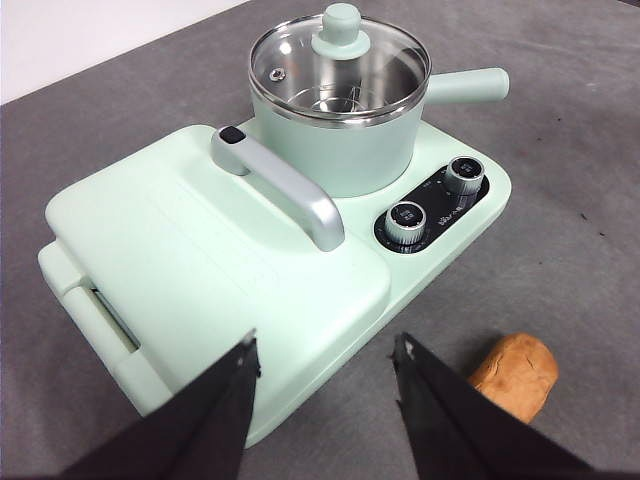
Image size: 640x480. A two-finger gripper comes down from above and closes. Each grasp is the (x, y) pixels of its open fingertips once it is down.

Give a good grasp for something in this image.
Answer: [[269, 236], [333, 191]]

